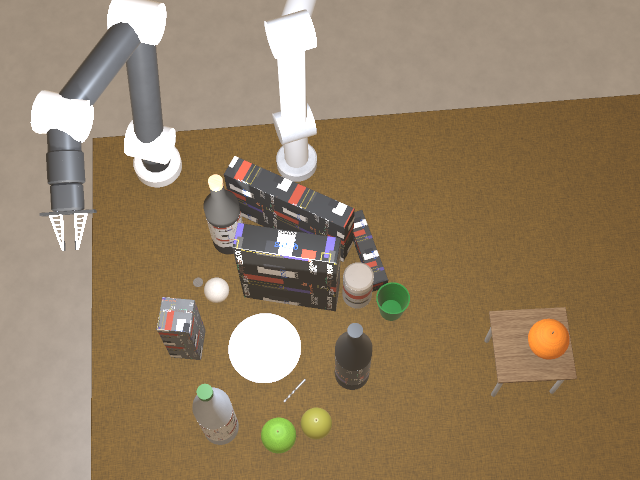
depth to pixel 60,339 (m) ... 2.8
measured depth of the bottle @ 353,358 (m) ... 2.0
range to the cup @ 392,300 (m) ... 2.2
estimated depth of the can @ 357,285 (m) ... 2.1
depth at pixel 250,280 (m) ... 2.1
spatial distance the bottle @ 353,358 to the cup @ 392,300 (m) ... 0.3
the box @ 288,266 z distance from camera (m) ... 2.0
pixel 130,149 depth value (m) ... 2.2
